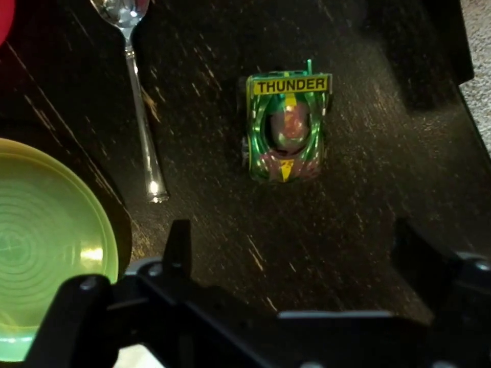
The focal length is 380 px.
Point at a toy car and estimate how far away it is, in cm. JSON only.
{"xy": [287, 95], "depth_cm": 23.6}
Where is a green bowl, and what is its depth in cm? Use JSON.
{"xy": [3, 230], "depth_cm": 30.3}
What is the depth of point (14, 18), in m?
0.27
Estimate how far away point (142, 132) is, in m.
0.28
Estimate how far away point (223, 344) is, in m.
0.08
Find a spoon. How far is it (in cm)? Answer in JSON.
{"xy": [119, 18], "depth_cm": 25.4}
